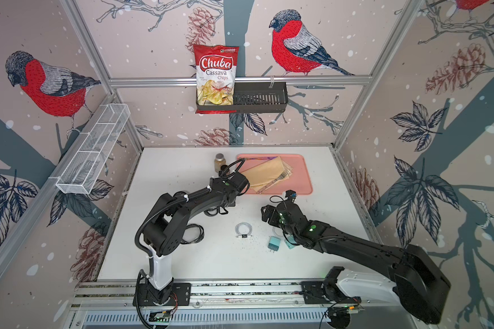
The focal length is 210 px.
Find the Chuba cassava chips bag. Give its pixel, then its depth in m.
(215, 71), 0.839 m
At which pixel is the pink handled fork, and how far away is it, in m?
(287, 172), 1.076 m
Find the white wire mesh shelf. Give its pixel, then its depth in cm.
(79, 177), 70.1 cm
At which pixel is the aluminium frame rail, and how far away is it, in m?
(114, 82), 0.931 m
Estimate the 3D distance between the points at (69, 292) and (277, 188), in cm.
94.8
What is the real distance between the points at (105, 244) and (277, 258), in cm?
74.7
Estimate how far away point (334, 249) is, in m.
0.552
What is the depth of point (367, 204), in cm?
101.4
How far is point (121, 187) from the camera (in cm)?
109.1
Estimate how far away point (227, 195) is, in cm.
66.9
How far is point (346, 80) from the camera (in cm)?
94.2
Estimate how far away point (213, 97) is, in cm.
87.6
